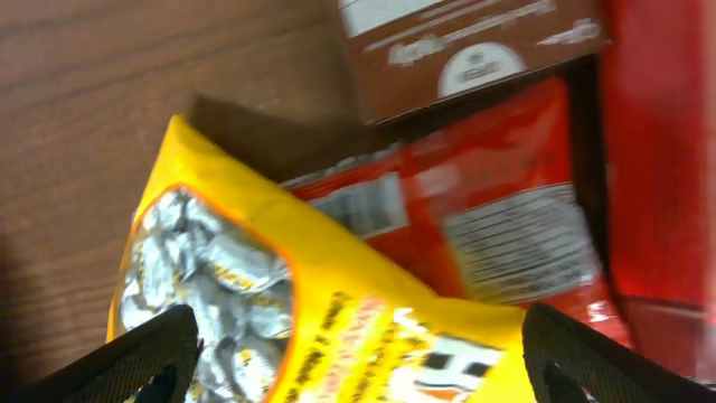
The point at <338, 343> appears at a camera distance of 0.105 meters.
In this image, the depth of the yellow packet at <335, 325> is roughly 0.105 meters.
The point at <40, 183> lies at a distance from the yellow packet at <335, 325> of about 0.165 meters.
A string stretched from the point at <153, 339> to the point at <470, 372> would measure 0.081 meters.
